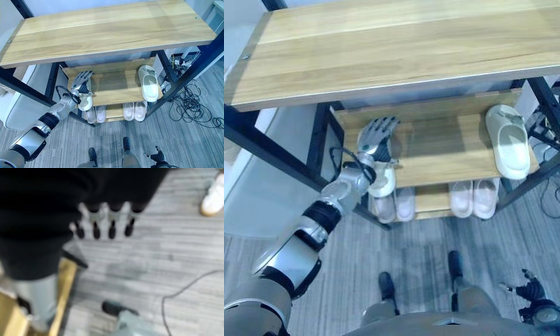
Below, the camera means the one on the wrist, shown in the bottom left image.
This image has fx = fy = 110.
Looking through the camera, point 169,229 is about 65.6 centimetres away.
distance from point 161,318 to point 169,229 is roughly 49.1 centimetres
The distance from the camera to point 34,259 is 7.9 centimetres.
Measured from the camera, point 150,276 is 60.3 centimetres away.
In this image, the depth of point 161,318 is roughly 52.9 centimetres.
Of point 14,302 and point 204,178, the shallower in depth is point 14,302.
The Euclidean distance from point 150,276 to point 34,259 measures 60.9 centimetres.
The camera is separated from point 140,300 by 57.8 centimetres.
